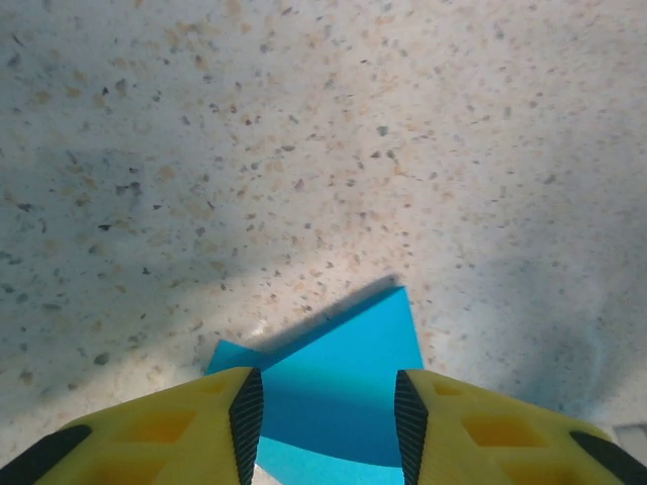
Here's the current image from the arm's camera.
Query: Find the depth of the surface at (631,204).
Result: roughly 24.3cm
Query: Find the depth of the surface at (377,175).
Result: roughly 13.8cm
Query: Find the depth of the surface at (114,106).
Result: roughly 9.5cm
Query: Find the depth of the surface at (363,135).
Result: roughly 13.4cm
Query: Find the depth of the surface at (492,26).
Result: roughly 16.3cm
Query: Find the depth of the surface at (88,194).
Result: roughly 9.4cm
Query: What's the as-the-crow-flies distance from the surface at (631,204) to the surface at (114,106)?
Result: roughly 28.4cm
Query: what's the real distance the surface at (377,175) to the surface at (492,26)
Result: roughly 8.8cm
